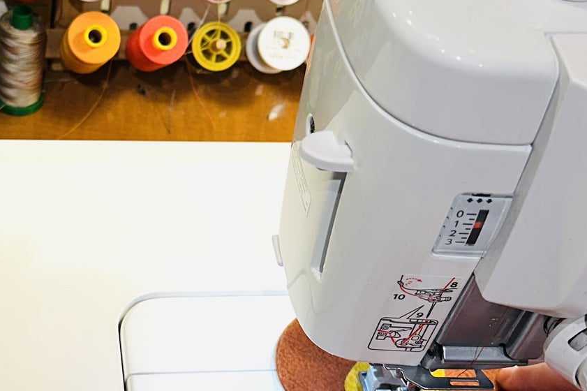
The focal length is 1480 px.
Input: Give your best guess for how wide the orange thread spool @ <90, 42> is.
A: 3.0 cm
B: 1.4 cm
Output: A
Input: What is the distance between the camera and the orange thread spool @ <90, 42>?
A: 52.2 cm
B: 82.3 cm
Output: B
